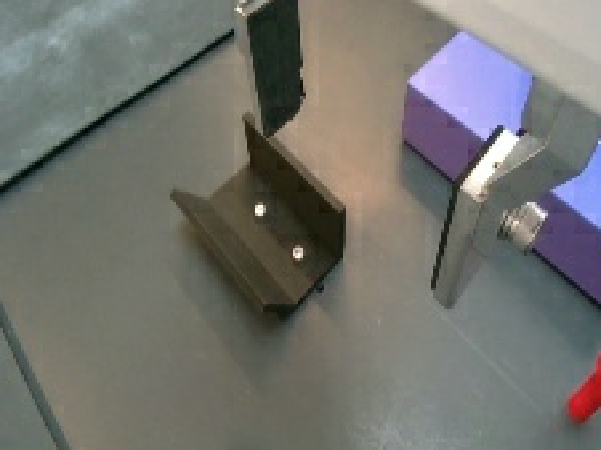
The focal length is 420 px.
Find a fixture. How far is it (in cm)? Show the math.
Position in the image: (267, 235)
Edge pixels: (226, 183), (322, 279)
Size in pixels = sqrt((322 - 226)^2 + (279 - 183)^2) = 136 px
Physical size: about 11.9 cm
Distance from the camera = focal length * physical size / size in pixels = 420 * 11.9 / 136 = 36.8 cm
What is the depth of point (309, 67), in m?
0.467
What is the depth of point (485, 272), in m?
0.351
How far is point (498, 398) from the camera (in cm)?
30.4
